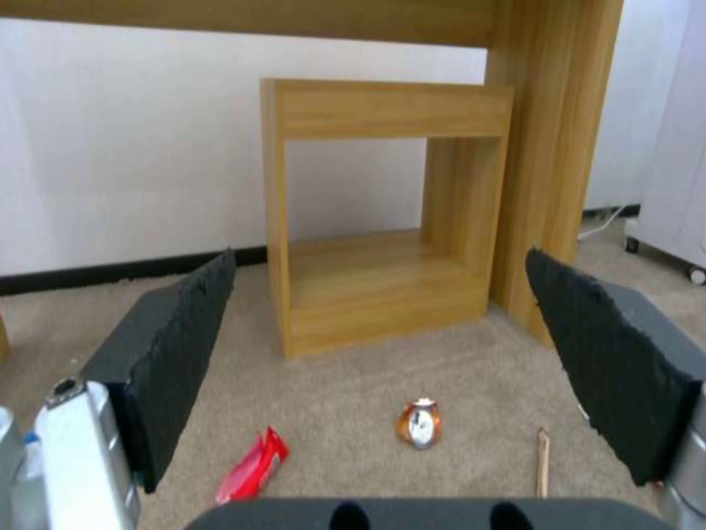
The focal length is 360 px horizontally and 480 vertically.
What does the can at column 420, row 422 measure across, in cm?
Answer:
8.4 cm
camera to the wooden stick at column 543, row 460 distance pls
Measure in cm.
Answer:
65.3 cm
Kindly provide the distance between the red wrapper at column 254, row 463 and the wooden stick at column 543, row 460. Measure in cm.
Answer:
52.1 cm
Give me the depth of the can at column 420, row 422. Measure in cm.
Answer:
68.3 cm
